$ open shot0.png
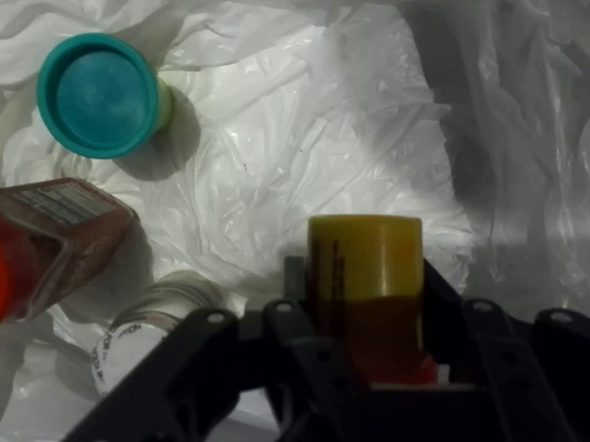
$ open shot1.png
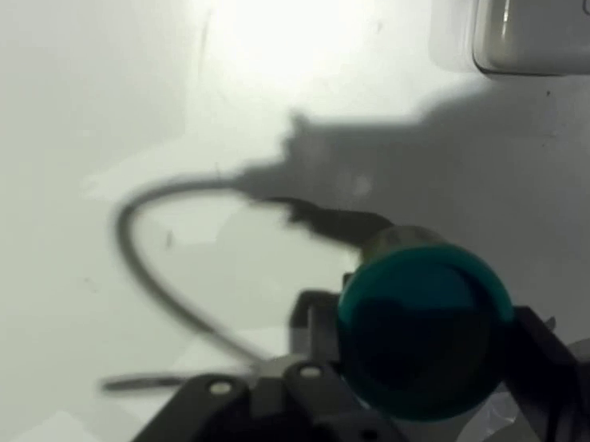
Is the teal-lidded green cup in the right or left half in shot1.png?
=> Right
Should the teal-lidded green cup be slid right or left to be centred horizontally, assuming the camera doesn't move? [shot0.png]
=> Right
